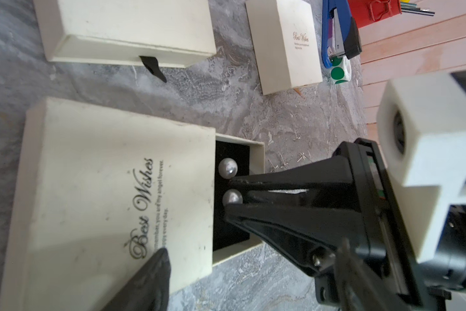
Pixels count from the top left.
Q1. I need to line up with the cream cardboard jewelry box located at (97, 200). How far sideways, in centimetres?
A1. Left by 5.9 cm.

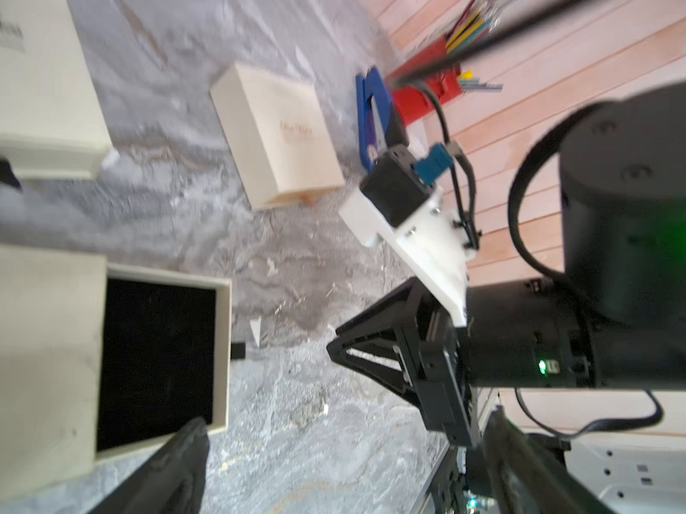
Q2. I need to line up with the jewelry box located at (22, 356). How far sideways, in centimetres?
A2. Left by 10.9 cm.

